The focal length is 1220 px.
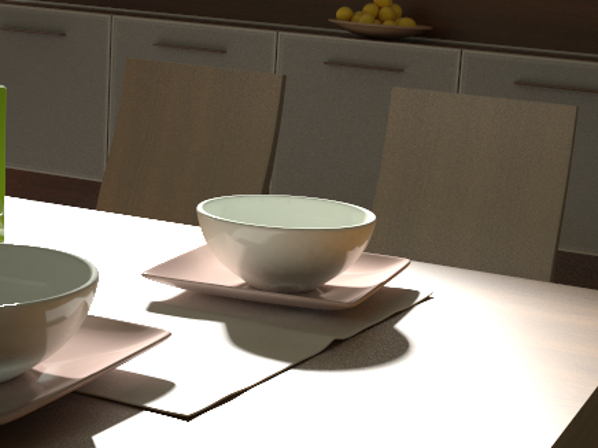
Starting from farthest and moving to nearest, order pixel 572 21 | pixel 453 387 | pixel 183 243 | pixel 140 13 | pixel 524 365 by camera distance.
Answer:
pixel 140 13, pixel 572 21, pixel 183 243, pixel 524 365, pixel 453 387

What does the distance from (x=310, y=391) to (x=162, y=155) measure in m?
1.30

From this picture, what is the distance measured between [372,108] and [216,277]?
87.8 inches

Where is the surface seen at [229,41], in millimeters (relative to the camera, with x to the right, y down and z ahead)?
(-220, -587, 3967)

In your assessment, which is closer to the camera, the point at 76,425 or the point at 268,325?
the point at 76,425

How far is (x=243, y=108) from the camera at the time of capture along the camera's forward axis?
2.41 metres

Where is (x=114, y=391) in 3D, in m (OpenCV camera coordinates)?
(-0.18, 0.16, 1.20)

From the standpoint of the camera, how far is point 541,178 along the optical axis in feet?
7.13

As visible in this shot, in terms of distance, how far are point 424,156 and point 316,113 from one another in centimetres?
164

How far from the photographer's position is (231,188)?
7.85 feet

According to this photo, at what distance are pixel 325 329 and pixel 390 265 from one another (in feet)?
0.88

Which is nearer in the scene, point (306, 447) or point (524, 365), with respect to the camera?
point (306, 447)

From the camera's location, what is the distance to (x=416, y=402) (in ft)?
4.01

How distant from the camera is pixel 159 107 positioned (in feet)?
8.16

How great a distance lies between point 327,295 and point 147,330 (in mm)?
342

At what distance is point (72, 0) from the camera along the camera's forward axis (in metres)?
4.61

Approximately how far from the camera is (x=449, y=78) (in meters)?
3.66

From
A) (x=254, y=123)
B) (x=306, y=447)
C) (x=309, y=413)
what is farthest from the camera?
(x=254, y=123)

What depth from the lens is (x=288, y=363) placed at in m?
1.31

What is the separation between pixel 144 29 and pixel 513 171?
2.17m

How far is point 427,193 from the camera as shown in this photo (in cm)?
224

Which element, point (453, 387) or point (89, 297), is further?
point (453, 387)

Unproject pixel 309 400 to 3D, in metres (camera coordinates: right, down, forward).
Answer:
(0.01, 0.18, 1.21)
